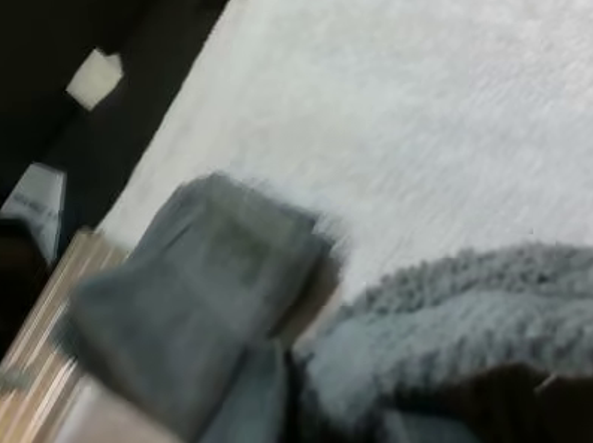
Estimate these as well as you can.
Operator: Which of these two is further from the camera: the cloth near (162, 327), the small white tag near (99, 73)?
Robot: the small white tag
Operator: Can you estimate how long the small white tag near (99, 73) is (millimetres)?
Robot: about 81 millimetres
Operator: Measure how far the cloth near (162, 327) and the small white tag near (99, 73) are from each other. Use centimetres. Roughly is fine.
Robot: about 74 centimetres
